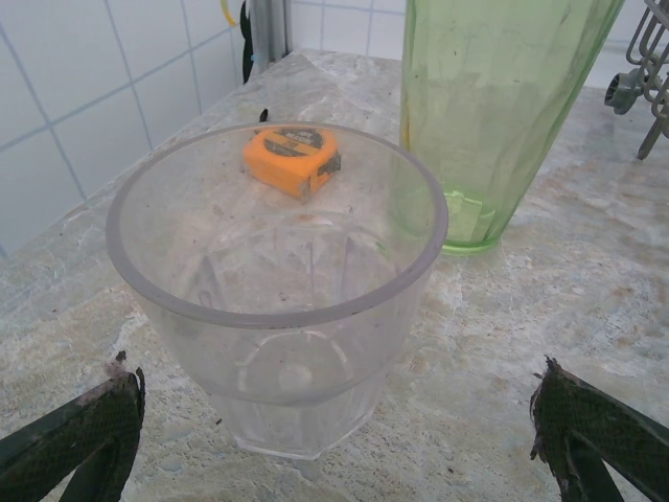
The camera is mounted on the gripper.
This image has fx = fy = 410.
Is the gripper's right side, from the camera's view, the side facing the tall green tumbler?
Answer:
yes
A tight bounding box around the orange tape measure must grow to also include the tall green tumbler. Which side edge has to be pushed outward, the right or left one?
Answer:
right
If the dish rack @ column 646, row 73 were pushed sideways toward the image's middle, would it go left or right?
Answer:
left
If you covered the left half of this photo with your hand, would most of the dish rack @ column 646, row 73 still be visible?
Answer:
yes
